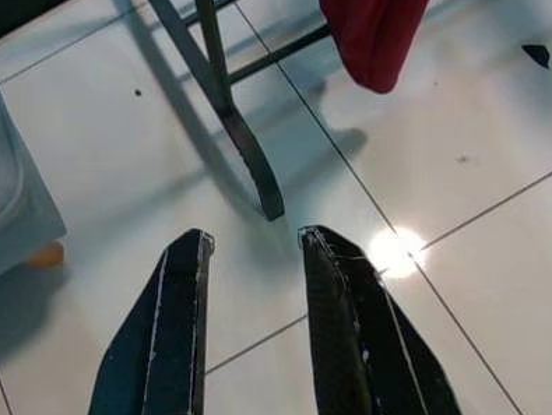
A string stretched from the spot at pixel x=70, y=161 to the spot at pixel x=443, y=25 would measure 23.0 inches.
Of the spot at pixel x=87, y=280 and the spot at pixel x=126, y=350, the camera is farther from the spot at pixel x=87, y=280.
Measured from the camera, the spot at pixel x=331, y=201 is 30.5 inches away.
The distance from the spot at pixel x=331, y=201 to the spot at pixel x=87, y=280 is 13.8 inches.
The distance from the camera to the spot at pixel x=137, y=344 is 3.0 inches.
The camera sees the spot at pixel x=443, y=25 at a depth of 33.5 inches.
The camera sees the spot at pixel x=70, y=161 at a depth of 32.0 inches.
